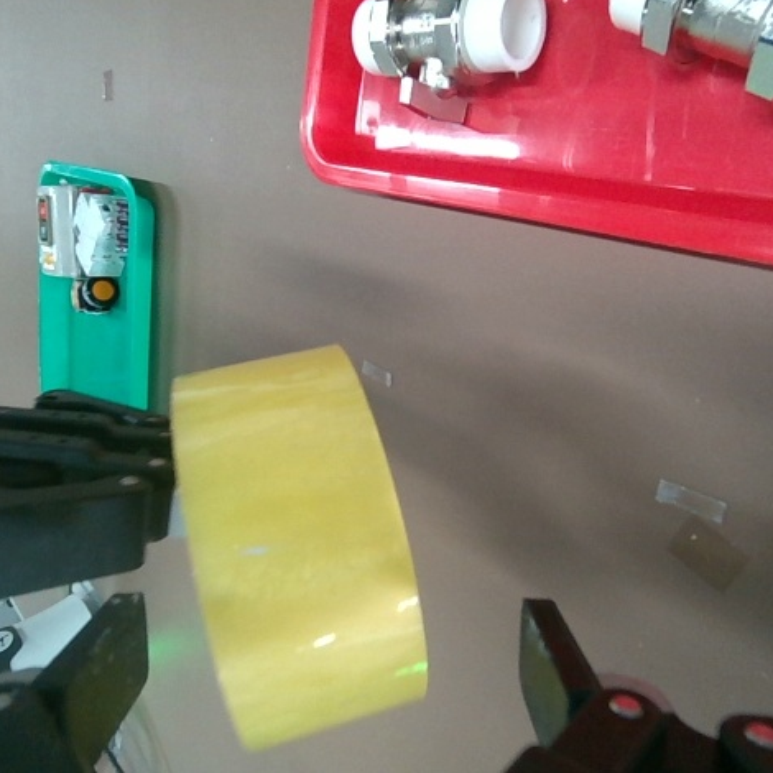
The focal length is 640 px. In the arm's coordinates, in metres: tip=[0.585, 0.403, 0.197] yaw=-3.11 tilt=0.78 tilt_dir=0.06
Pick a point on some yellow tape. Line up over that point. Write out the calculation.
Yellow tape: pixel (306, 587)
Going straight down, the gripper lands at: (359, 603)
Error right in the picture ≈ -0.011 m
Error up in the picture ≈ 0.004 m
Picture right, in the arm's axes = (cos(yaw), sin(yaw)) = (cos(-3.11), sin(-3.11)) = (-1.000, -0.032)
Picture up, in the arm's axes = (-sin(yaw), cos(yaw)) = (0.032, -1.000)
Move = error right × picture right + error up × picture up = -0.011 × (-1.000, -0.032) + 0.004 × (0.032, -1.000) = (0.011, -0.004) m
New position = tip + move = (0.585, 0.403) + (0.011, -0.004) = (0.596, 0.399) m
Distance to move = √(0.011² + (-0.004)²) = 0.012 m
Lined up before moving (within 0.02 m)? 0.012 < 0.02, so yes
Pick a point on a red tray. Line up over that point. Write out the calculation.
Red tray: pixel (617, 140)
Going straight down, the gripper lands at: (359, 603)
Error right in the picture ≈ -0.020 m (measured in the arm's xy plane; from this camera angle, the point appears right of the landing spot)
Error up in the picture ≈ 0.151 m
Picture right, in the arm's axes = (cos(yaw), sin(yaw)) = (cos(-3.11), sin(-3.11)) = (-1.000, -0.032)
Picture up, in the arm's axes = (-sin(yaw), cos(yaw)) = (0.032, -1.000)
Move = error right × picture right + error up × picture up = -0.020 × (-1.000, -0.032) + 0.151 × (0.032, -1.000) = (0.025, -0.150) m
New position = tip + move = (0.585, 0.403) + (0.025, -0.150) = (0.610, 0.253) m
Distance to move = √(0.025² + (-0.150)²) = 0.152 m
Lined up before moving (within 0.02 m)? 0.152 ≥ 0.02, so no
